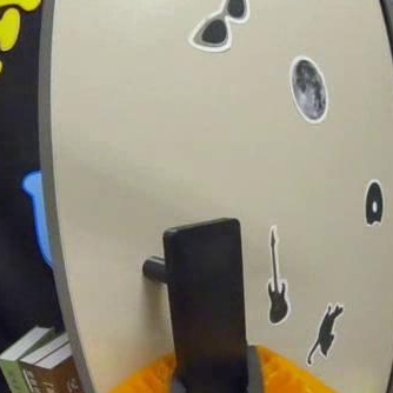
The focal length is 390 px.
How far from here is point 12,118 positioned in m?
0.80

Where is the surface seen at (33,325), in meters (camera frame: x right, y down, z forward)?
(-0.414, 0.373, 0.864)

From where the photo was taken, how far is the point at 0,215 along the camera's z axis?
2.727 feet

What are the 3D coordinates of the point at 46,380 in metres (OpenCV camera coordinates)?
(-0.250, 0.345, 0.531)

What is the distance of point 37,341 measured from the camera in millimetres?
609

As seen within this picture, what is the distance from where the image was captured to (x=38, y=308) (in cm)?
85.6

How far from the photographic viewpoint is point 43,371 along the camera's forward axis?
1.734 ft

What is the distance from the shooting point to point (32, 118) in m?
0.80

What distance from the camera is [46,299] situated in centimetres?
85.2

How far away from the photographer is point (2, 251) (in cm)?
83.8

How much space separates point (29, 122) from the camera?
2.623 feet
